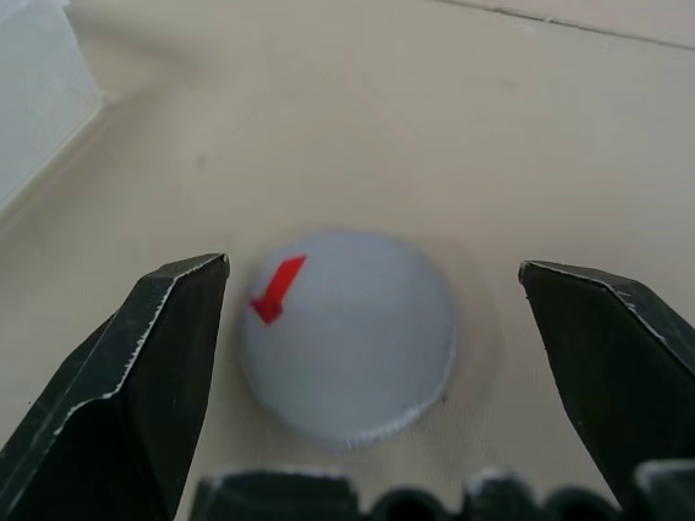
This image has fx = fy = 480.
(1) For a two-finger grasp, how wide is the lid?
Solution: 1.8 inches.
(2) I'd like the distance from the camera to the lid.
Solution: 3.8 inches.
